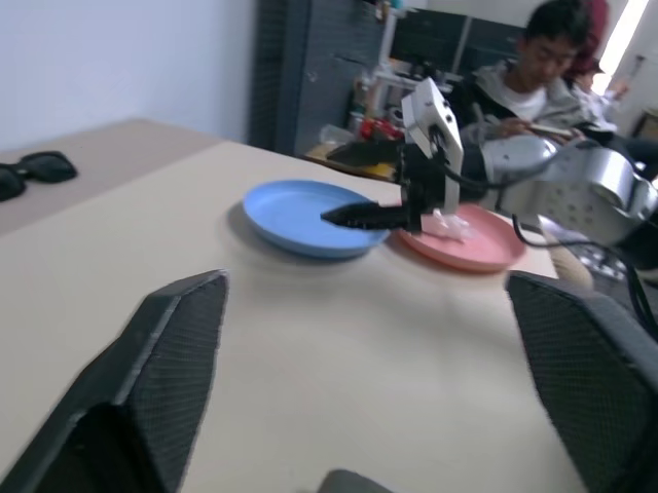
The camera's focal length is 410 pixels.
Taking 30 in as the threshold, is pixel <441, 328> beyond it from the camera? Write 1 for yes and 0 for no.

0

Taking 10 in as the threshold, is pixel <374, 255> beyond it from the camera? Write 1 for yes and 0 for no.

1

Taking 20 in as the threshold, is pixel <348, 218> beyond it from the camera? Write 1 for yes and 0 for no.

0

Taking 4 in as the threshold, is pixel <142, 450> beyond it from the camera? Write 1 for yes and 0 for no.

0

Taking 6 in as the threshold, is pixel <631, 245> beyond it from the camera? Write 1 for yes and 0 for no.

1

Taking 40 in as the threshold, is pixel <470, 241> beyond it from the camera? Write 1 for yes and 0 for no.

0

